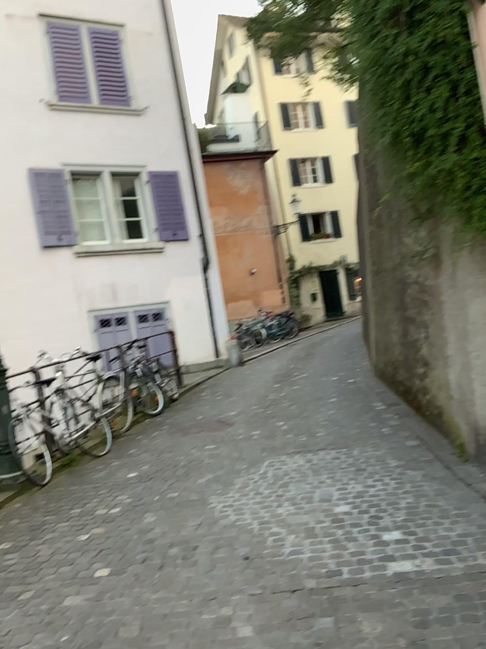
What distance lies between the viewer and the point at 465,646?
2.64 m

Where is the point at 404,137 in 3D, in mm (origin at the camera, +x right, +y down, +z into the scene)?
(1073, -1241, 4578)

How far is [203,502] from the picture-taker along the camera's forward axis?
4.83 m

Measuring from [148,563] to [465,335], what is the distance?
2.60 meters

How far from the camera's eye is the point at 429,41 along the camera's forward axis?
4.21m

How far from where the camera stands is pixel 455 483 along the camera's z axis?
4.51 metres

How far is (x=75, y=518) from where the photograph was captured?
4.87 m

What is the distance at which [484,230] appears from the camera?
13.9ft

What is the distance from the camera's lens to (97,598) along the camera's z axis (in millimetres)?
3491

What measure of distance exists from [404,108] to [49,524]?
12.2ft

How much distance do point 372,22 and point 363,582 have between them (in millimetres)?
3391

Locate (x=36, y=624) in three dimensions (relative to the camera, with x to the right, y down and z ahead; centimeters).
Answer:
(-100, 145, 329)

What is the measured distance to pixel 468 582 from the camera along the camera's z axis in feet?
10.3

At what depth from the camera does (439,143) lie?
4424 millimetres

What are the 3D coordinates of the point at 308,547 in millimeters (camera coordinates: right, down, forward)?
(365, 1239, 3799)
